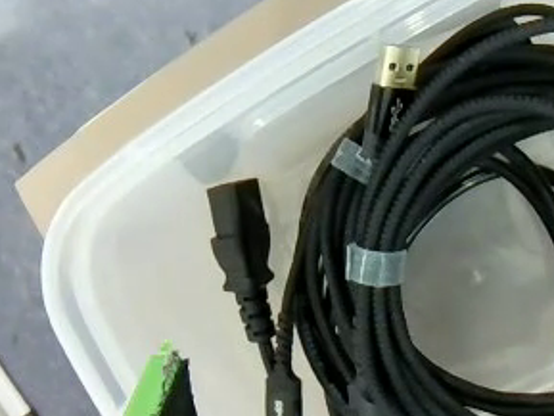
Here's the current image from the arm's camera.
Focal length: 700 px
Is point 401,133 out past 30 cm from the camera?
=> nope
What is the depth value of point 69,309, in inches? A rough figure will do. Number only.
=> 8
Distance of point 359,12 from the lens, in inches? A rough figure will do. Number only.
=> 7
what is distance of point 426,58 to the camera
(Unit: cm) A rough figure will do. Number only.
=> 23
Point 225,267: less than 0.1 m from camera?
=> nope
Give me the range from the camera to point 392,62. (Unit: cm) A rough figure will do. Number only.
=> 22
